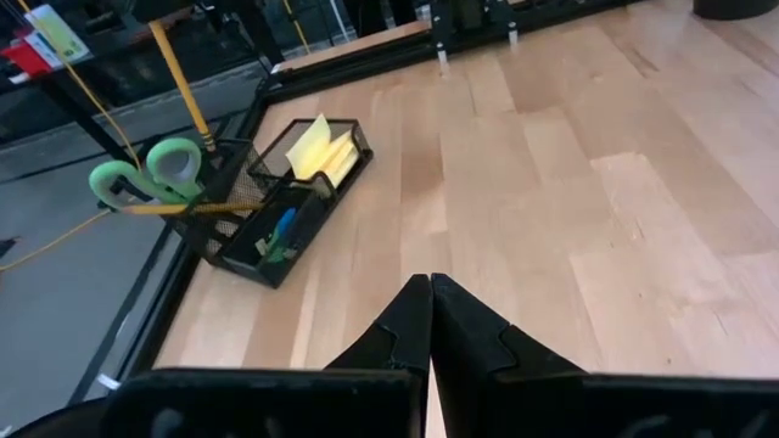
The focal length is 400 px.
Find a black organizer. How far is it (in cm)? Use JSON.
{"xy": [250, 178], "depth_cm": 42.0}
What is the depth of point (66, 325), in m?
1.774
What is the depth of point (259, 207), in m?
0.427
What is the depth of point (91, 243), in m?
2.179
